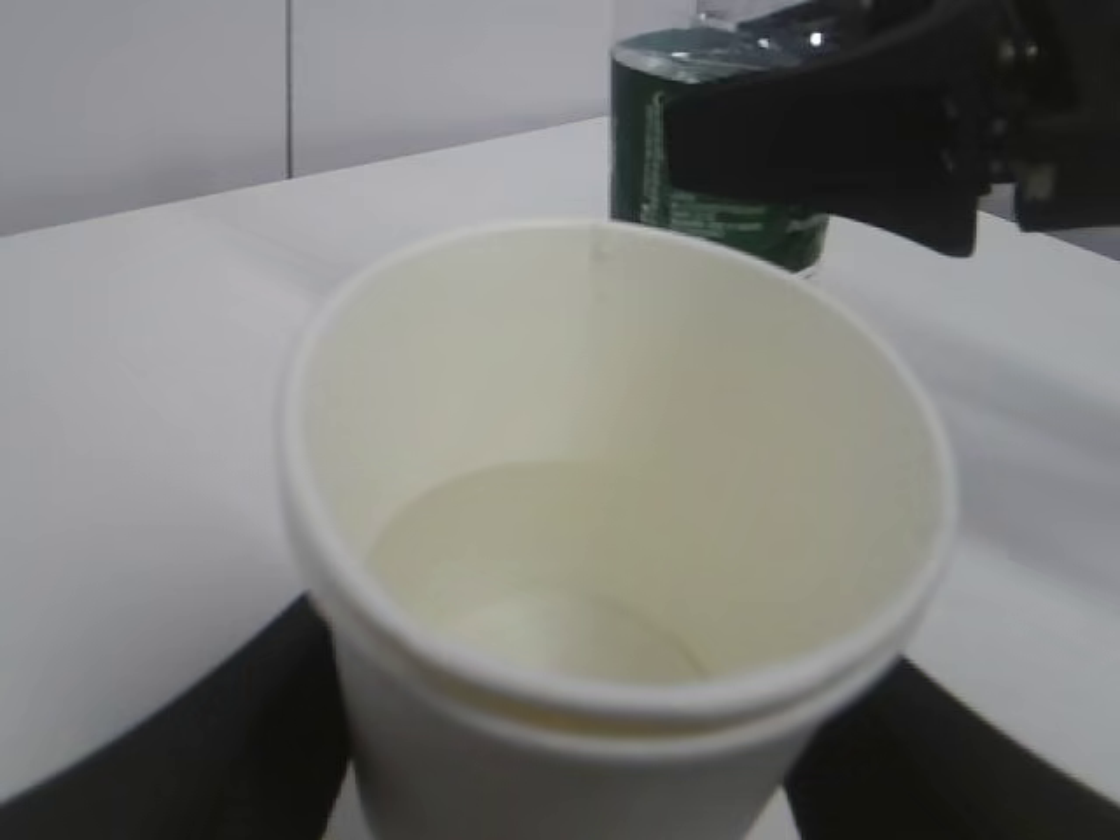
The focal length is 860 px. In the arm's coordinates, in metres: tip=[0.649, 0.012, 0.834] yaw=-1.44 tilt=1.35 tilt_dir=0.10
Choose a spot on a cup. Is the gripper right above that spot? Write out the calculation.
Cup: at (613, 527)
Spot straight below the gripper: below the image
Gap right in the image ≈ 0.007 m
Gap up in the image ≈ 0.020 m
Image right, in the arm's axes = (cos(yaw), sin(yaw)) = (cos(-1.44), sin(-1.44)) = (0.130, -0.991)
Image up, in the arm's axes = (-sin(yaw), cos(yaw)) = (0.991, 0.130)
Move = gap right × image right + gap up × image up = 0.007 × (0.130, -0.991) + 0.020 × (0.991, 0.130) = (0.021, -0.004) m
Goal = tip + move = (0.649, 0.012) + (0.021, -0.004) = (0.670, 0.008) m
Distance to move = √(0.021² + (-0.004)²) = 0.021 m
Lined up (within 0.02 m)? 0.021 ≥ 0.02, so no
